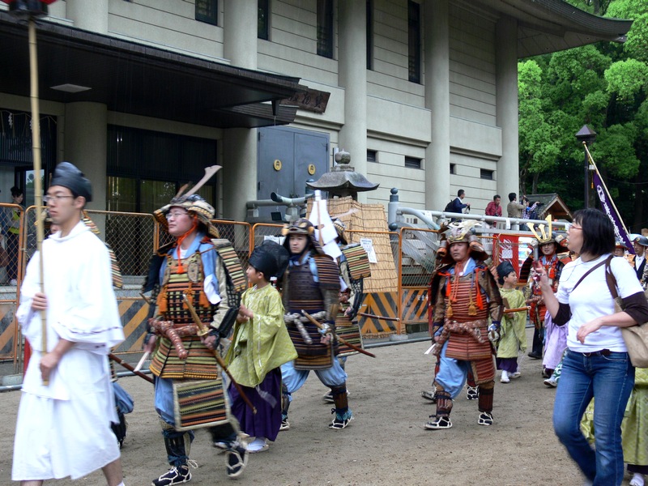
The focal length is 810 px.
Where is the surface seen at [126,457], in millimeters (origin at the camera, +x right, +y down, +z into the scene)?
(-1528, 1660, 6266)

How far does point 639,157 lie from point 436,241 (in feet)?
77.0

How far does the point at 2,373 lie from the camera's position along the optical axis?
384 inches

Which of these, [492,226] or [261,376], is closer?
[261,376]

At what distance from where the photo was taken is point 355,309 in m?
7.90

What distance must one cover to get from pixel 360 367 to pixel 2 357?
4677 mm

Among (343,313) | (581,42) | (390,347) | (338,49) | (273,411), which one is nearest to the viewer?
(273,411)

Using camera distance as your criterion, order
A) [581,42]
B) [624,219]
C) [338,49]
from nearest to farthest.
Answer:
1. [338,49]
2. [581,42]
3. [624,219]

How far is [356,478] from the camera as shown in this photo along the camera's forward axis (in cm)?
564

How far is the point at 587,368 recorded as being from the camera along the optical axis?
4.69 metres

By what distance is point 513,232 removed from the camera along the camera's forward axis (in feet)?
62.6

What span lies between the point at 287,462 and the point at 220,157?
12.8 m

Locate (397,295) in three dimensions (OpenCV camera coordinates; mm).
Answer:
(1309, 933, 14445)

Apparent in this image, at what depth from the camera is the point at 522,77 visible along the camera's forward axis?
1286 inches

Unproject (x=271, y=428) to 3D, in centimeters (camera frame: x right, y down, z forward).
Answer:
(-42, 147, 645)

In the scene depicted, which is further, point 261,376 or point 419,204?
point 419,204

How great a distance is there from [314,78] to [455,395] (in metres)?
13.9

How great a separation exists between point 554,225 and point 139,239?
15156 mm

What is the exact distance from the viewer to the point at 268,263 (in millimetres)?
6621

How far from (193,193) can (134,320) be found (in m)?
5.86

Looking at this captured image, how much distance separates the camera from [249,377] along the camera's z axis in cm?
632

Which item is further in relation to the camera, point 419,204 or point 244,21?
point 419,204

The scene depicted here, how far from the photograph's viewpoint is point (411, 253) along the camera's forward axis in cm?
1505
